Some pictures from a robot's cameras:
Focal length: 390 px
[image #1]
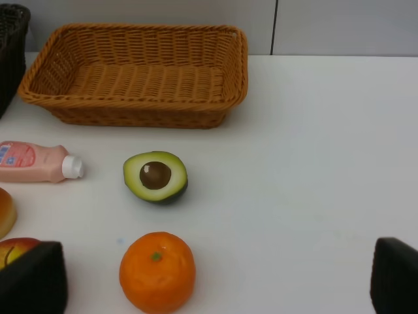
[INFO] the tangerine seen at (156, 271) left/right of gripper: left
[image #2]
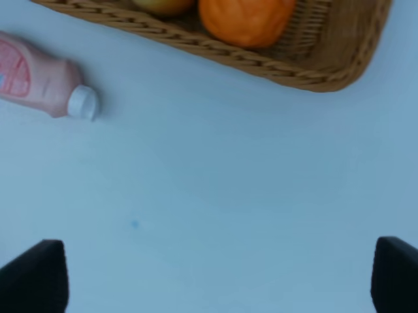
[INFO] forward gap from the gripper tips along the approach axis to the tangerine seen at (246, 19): 19.7 cm
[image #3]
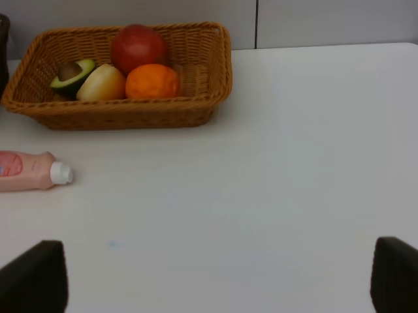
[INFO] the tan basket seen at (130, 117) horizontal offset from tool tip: left by 10.2 cm
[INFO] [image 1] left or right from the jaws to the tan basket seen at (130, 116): left
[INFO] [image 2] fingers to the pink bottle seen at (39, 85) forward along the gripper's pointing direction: 22.9 cm
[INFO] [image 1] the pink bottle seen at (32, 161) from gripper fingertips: 41.6 cm
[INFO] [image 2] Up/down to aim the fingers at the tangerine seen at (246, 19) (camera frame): up
